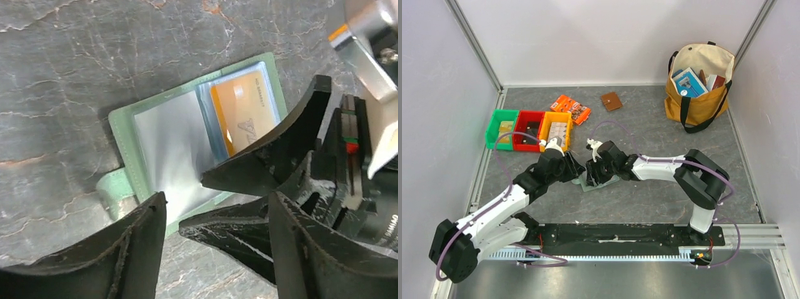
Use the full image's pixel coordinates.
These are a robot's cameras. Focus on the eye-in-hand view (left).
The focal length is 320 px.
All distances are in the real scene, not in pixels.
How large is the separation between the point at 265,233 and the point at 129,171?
0.107m

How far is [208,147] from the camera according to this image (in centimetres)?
26.3

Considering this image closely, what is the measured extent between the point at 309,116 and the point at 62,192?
16.4cm

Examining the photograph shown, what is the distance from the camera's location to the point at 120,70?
221 millimetres

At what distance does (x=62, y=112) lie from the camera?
0.674 feet

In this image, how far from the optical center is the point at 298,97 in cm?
31.2

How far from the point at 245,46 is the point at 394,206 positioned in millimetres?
177

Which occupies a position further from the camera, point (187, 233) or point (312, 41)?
point (312, 41)

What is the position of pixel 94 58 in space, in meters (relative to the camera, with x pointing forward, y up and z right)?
(0.213, 0.059, -0.068)

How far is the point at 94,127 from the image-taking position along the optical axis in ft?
0.710

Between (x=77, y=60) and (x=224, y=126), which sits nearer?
(x=77, y=60)

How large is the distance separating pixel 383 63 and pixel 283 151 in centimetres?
10.2

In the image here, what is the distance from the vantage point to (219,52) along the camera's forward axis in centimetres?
26.1

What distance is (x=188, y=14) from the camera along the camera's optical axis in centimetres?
24.3

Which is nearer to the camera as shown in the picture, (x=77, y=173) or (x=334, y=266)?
(x=334, y=266)

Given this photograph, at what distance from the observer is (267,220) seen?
165 mm

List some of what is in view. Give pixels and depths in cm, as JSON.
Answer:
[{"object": "tan-orange credit card", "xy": [242, 110], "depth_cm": 26.6}, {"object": "card holder", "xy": [170, 137], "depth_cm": 24.5}]

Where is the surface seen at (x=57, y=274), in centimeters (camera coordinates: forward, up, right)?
(5.6, -2.2, -2.5)
